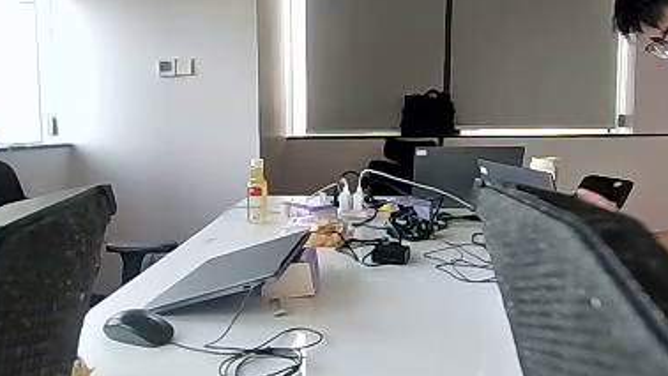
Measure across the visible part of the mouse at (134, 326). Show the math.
Physical span ≈ 9.8 cm
Edges: (106, 322), (174, 333)
Span in the image = √((174 − 106)² + (333 − 322)²) = 69 px
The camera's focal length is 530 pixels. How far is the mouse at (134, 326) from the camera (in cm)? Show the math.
Distance = focal length × physical span / span in the image = 530 × 9.8 / 69 = 75.3 cm
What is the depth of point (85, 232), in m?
0.088
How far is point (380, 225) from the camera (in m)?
1.476
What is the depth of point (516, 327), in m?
0.083
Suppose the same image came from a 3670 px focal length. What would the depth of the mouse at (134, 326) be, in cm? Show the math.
Distance = focal length × physical span / span in the image = 3670 × 9.8 / 69 = 521.2 cm
